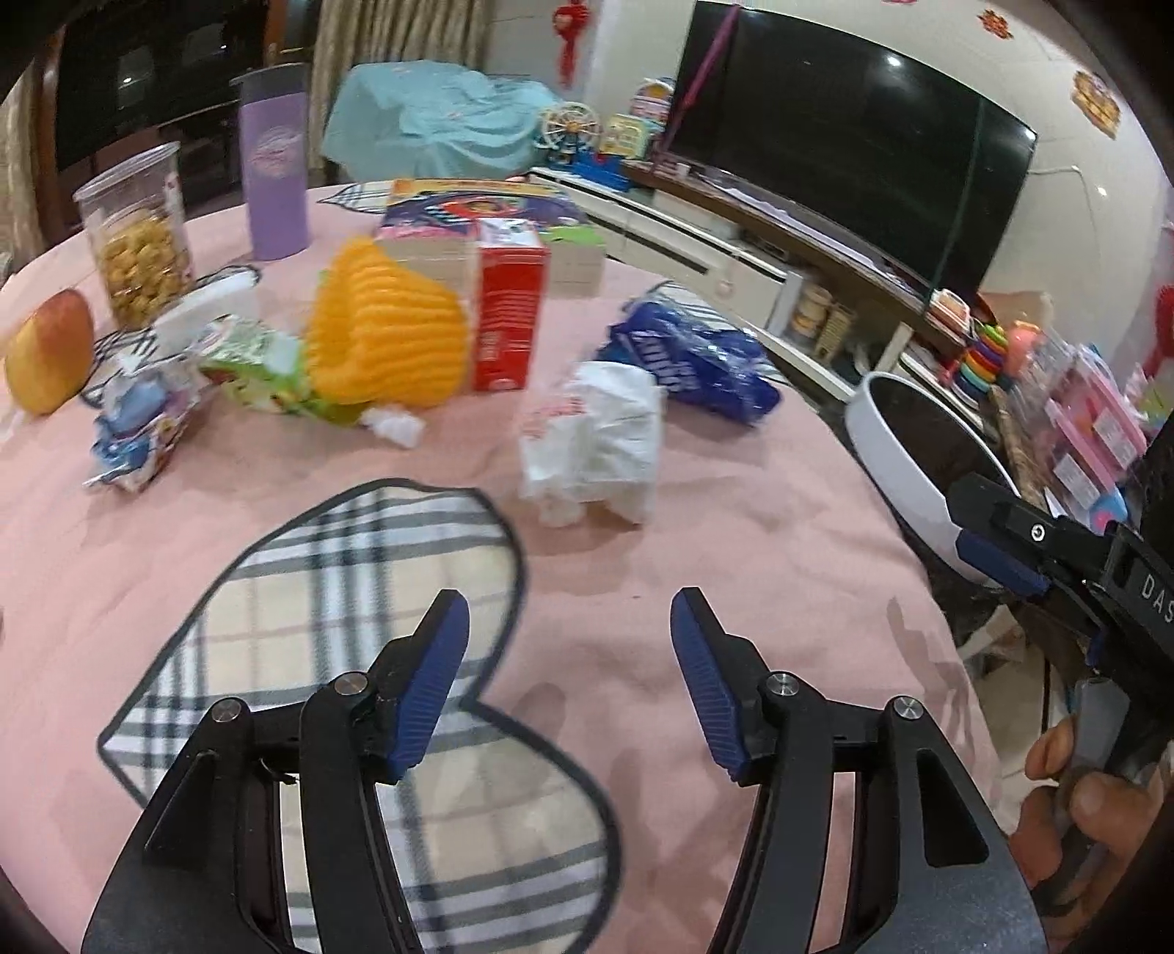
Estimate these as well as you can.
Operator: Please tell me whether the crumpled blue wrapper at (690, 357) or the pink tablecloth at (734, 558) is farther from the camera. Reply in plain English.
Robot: Of the crumpled blue wrapper at (690, 357) and the pink tablecloth at (734, 558), the one farther from the camera is the crumpled blue wrapper.
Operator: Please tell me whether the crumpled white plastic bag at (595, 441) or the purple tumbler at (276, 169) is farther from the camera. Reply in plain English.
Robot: Of the crumpled white plastic bag at (595, 441) and the purple tumbler at (276, 169), the one farther from the camera is the purple tumbler.
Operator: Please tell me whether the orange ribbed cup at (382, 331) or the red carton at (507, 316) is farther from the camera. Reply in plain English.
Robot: Of the orange ribbed cup at (382, 331) and the red carton at (507, 316), the one farther from the camera is the red carton.
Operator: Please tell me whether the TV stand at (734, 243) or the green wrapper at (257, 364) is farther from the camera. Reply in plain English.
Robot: Of the TV stand at (734, 243) and the green wrapper at (257, 364), the one farther from the camera is the TV stand.
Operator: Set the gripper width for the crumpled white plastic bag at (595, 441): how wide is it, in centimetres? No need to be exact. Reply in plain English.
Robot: The real width of the crumpled white plastic bag at (595, 441) is roughly 5 centimetres.
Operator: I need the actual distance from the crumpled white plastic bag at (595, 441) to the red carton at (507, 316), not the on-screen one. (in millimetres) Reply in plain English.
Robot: The direct distance between the crumpled white plastic bag at (595, 441) and the red carton at (507, 316) works out to 91 millimetres.
